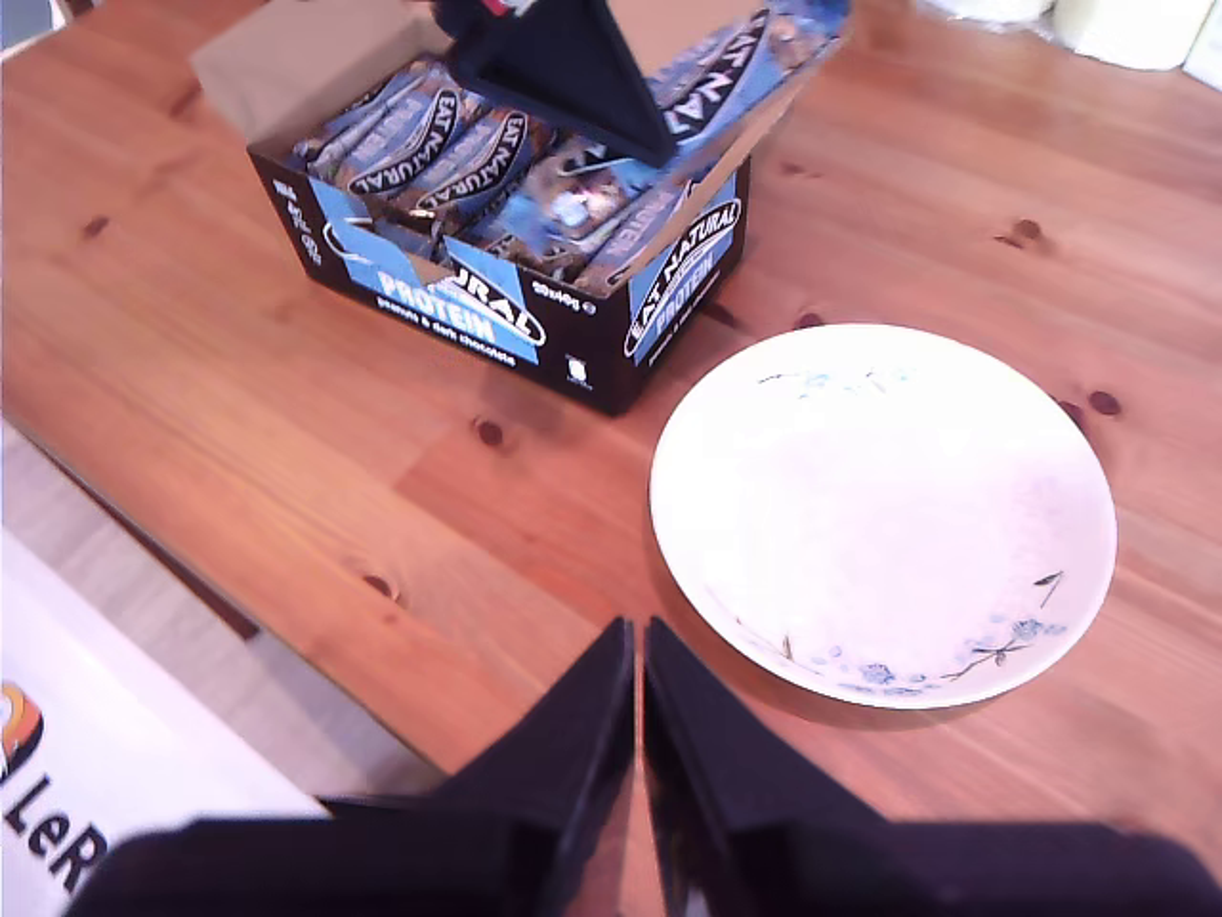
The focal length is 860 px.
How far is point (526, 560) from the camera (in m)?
0.416
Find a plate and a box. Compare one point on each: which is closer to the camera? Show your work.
Plate: at (884, 514), depth ≈ 40.5 cm
Box: at (294, 62), depth ≈ 48.3 cm
Compare the depths: 40.5 < 48.3
Answer: plate
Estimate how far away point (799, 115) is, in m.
0.596
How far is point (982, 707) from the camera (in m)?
0.361
